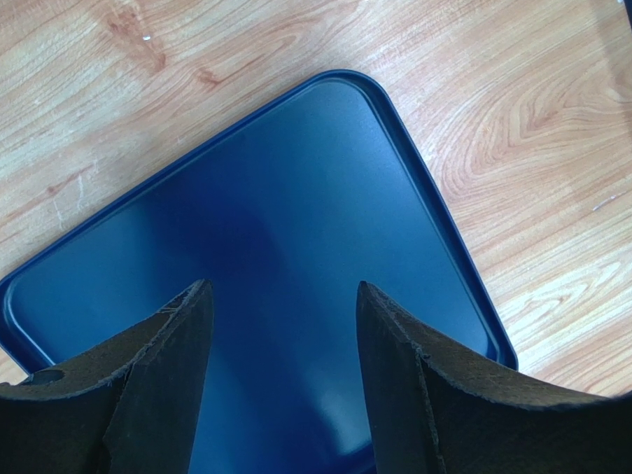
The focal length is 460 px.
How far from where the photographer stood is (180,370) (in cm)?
10.1

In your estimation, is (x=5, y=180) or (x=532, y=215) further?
(x=532, y=215)

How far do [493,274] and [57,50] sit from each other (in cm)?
21.3

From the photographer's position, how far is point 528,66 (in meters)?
0.20

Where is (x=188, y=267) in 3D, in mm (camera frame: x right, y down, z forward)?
(-55, 13, 193)

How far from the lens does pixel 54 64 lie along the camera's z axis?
0.530 feet

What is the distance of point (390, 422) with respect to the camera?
0.10m

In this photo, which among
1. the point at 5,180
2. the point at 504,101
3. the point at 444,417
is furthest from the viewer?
the point at 504,101

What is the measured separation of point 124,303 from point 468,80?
17.6 cm

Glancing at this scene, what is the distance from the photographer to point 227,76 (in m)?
0.18

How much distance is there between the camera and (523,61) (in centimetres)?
20.1

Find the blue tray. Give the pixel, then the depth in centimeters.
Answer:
(306,192), 19.6 centimeters

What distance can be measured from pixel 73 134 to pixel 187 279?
74 millimetres

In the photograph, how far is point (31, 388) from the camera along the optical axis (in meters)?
0.06

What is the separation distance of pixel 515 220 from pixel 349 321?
0.303 feet

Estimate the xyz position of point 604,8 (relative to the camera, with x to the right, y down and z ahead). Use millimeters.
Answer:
(124, -99, 202)

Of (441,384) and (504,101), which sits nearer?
(441,384)

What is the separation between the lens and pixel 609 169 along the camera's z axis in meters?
0.23
